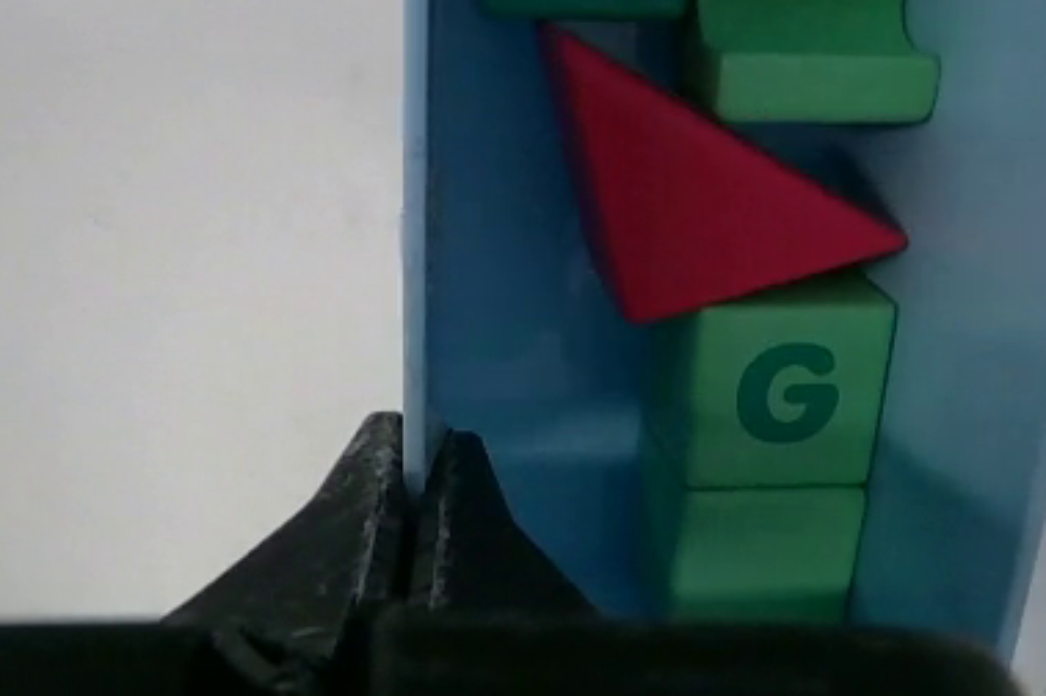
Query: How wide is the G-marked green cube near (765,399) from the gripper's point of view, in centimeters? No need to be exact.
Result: about 3 cm
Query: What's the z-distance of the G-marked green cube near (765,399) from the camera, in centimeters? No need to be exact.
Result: about 16 cm
